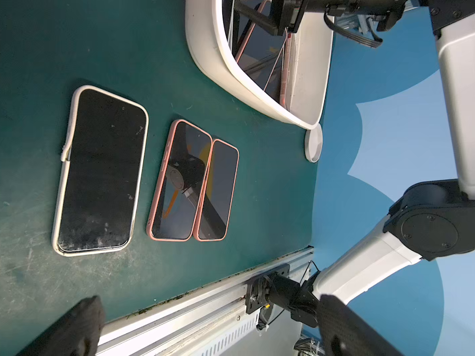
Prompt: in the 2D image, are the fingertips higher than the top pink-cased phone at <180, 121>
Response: no

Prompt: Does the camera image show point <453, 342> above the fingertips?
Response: no

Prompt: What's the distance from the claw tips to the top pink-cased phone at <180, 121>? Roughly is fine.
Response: 23 centimeters

